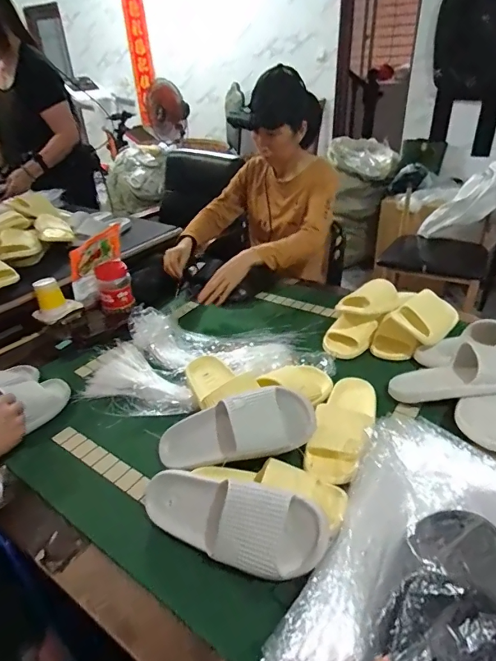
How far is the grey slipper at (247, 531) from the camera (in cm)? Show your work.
Opposite edges: (144, 496), (325, 552)
True span across the line of sight ≈ 25.4 cm
Apparent span = √((325 − 144)² + (552 − 496)²) = 189 px
Focal length ≈ 420 px
Distance from the camera = focal length × true span ÷ apparent span = 420 × 25.4 ÷ 189 = 56.4 cm
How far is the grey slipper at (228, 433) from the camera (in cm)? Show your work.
Opposite edges: (158, 442), (315, 416)
True span across the line of sight ≈ 25.9 cm
Apparent span = √((315 − 158)² + (442 − 416)²) = 159 px
Distance from the camera = focal length × true span ÷ apparent span = 420 × 25.9 ÷ 159 = 68.4 cm
